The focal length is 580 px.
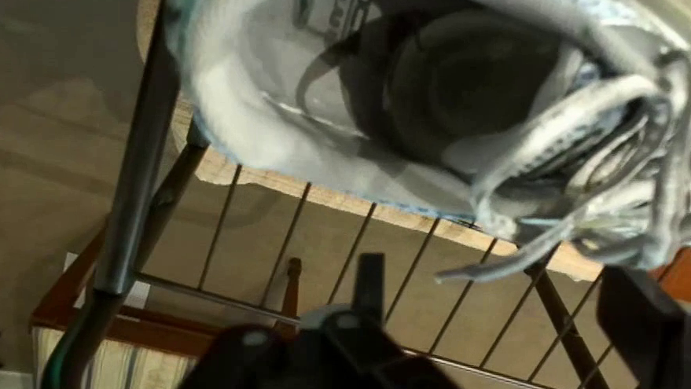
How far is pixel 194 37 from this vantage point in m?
0.127

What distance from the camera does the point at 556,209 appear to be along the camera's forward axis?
136 millimetres

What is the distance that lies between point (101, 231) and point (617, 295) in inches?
59.82

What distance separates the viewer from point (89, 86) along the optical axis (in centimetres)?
136.2

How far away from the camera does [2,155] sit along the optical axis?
1.440 m

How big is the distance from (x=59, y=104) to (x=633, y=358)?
1459mm

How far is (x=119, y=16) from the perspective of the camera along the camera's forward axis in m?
1.291

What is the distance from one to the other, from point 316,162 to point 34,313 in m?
1.224

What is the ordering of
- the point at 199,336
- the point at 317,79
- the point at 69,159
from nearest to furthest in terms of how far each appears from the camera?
1. the point at 317,79
2. the point at 199,336
3. the point at 69,159

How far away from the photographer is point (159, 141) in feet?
0.778

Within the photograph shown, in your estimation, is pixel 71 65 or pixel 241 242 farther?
pixel 241 242

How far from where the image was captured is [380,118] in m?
0.188

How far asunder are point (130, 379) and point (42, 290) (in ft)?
1.909

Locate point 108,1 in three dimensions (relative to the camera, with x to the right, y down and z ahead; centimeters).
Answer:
(-49.4, -40.5, 127.5)

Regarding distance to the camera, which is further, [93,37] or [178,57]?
[93,37]

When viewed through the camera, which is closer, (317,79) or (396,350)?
(396,350)

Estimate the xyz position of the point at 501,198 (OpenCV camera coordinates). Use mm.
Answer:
(38, 1, 139)

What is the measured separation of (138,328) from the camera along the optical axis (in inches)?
48.43

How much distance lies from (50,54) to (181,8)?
1365 mm

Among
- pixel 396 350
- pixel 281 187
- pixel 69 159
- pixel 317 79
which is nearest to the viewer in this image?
pixel 396 350

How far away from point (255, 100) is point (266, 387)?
6.9 cm

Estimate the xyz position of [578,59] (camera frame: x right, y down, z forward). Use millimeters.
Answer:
(48, -28, 117)

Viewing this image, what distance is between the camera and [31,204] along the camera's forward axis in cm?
150.6
